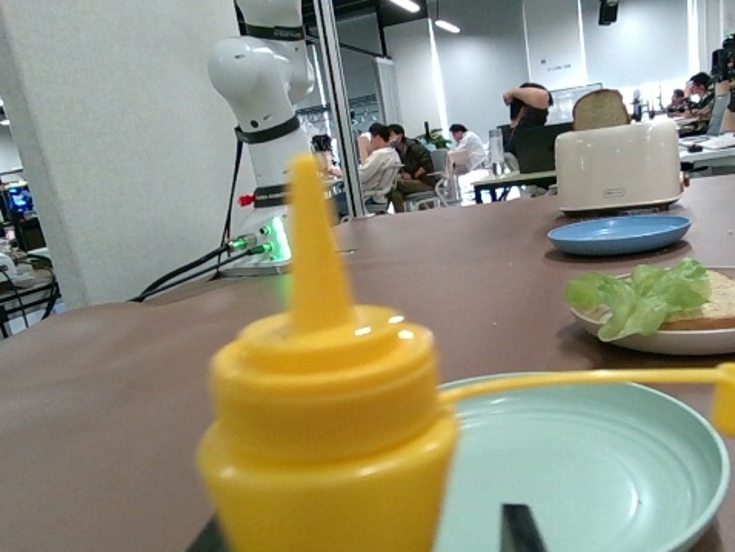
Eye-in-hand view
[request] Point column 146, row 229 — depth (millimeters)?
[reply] The camera is 1233 millimetres from point column 146, row 229.
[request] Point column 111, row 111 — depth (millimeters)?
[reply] The camera is 1178 millimetres from point column 111, row 111.
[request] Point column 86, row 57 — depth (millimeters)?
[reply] The camera is 1134 millimetres from point column 86, row 57.
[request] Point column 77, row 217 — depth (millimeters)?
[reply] The camera is 1088 millimetres from point column 77, row 217.
